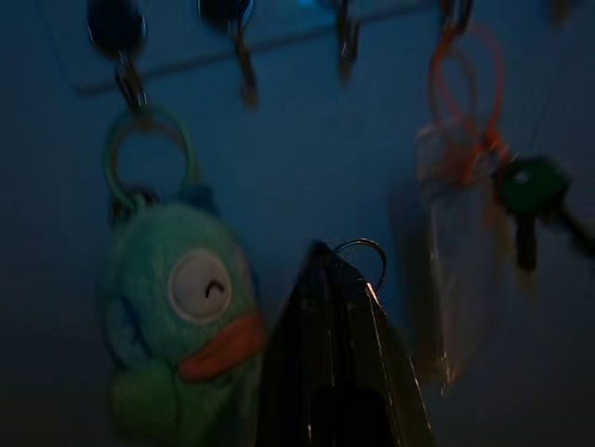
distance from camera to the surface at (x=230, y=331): 13 cm.
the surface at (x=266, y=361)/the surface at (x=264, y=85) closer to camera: The surface at (x=266, y=361).
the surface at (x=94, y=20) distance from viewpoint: 15 cm.
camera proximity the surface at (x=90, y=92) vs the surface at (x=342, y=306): The surface at (x=342, y=306).
